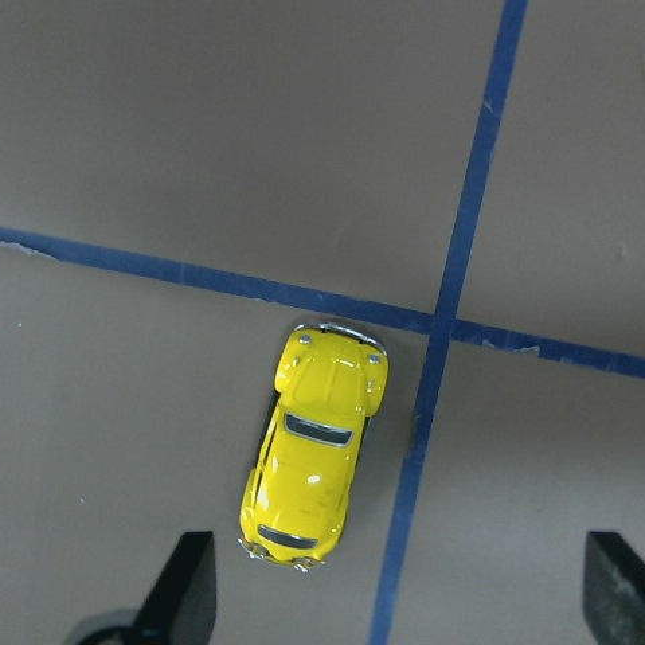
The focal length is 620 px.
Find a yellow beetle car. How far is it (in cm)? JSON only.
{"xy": [333, 368], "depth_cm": 25.4}
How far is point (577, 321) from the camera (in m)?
0.274
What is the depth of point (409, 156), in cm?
26.4
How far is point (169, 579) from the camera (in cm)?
12.3
